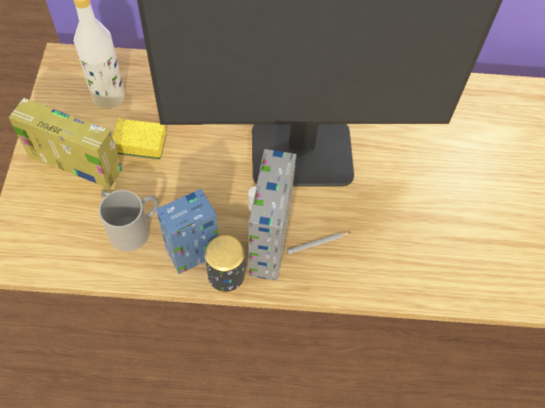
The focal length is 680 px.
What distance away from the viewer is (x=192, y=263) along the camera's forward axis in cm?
133.7

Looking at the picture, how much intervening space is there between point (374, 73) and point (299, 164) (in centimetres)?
29.4

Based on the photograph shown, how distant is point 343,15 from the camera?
3.714 feet

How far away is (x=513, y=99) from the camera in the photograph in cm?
159.5

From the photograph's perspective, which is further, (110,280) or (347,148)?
(347,148)

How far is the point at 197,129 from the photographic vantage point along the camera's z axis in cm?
152.3

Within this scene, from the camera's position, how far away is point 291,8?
1114 millimetres

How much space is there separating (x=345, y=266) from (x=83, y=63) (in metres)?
0.69

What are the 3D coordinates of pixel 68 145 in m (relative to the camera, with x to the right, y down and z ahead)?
(-0.404, -0.116, 1.345)

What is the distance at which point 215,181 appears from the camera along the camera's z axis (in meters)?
1.46

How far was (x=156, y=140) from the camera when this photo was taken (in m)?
1.46

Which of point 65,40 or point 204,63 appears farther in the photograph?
point 65,40

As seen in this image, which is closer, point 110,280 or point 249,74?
point 249,74

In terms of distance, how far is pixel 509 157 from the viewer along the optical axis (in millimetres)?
1513

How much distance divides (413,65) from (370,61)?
0.272 feet

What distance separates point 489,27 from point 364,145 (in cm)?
42.4

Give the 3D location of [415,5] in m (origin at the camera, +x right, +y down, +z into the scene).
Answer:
(0.235, -0.327, 1.117)
